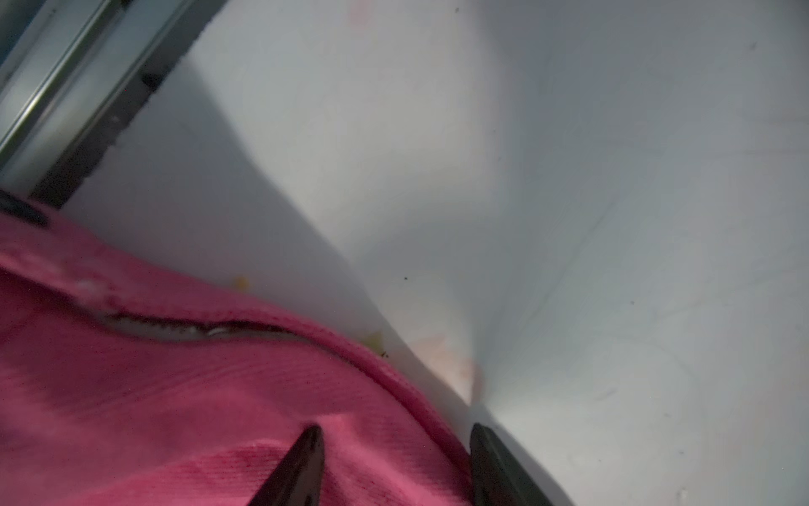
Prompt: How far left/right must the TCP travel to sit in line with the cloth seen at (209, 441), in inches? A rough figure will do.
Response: 2 in to the left.

